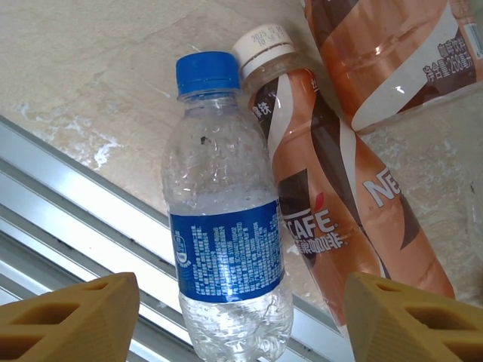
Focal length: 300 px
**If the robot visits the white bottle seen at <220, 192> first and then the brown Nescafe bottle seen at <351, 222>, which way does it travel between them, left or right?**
Right

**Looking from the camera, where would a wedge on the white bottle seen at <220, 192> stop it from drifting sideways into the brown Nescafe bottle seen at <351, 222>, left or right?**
Right

